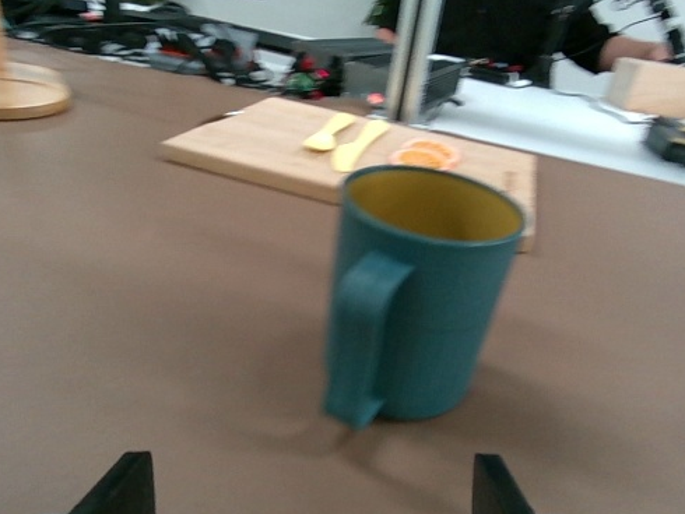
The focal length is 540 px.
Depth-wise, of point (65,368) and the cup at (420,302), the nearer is the cup at (420,302).
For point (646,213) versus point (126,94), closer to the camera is point (646,213).
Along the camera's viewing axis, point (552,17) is 1268 millimetres out.
